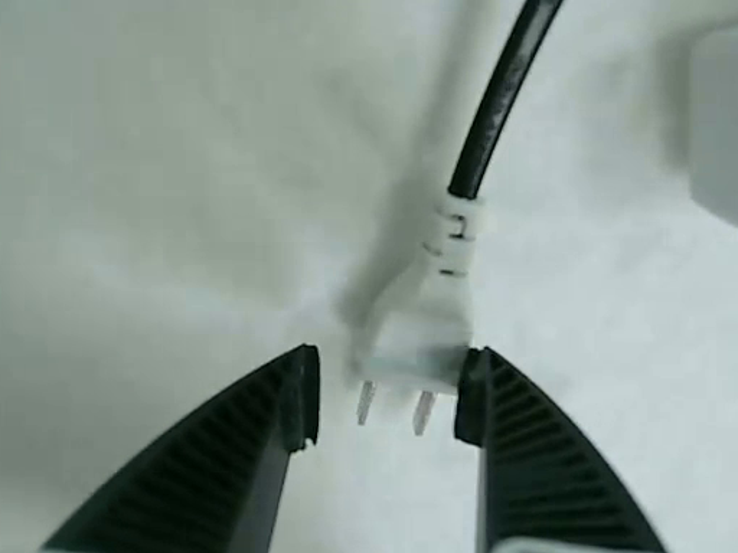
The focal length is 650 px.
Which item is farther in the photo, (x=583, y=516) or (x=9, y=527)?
(x=9, y=527)

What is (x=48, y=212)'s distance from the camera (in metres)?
0.123

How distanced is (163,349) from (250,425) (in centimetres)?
4.0

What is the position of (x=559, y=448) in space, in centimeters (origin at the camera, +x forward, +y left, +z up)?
(9.9, -2.9, -2.6)

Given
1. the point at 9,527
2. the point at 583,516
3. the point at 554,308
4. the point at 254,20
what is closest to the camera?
the point at 583,516

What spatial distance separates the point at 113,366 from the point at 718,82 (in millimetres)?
124

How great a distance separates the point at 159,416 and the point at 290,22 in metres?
0.088

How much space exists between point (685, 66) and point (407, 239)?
56mm

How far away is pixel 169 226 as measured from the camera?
0.124 metres

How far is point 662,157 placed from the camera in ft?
0.392

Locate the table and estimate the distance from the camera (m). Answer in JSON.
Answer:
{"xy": [104, 160], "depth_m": 0.119}

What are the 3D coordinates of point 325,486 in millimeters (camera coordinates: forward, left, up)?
(153, 10, -50)

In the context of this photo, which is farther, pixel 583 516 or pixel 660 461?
pixel 660 461

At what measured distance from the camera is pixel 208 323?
0.134m

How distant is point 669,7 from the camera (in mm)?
108

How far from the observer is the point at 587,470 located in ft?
0.310

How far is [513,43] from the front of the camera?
0.101m

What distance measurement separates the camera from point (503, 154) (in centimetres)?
11.9

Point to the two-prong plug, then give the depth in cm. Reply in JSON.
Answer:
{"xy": [417, 346], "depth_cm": 12.5}
